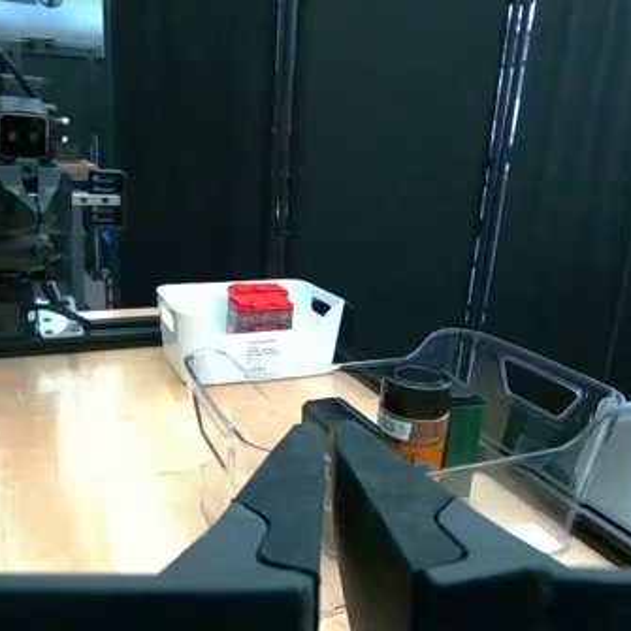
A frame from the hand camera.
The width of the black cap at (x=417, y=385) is 4.0 centimetres.
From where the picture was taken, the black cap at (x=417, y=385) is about 37.9 centimetres away.
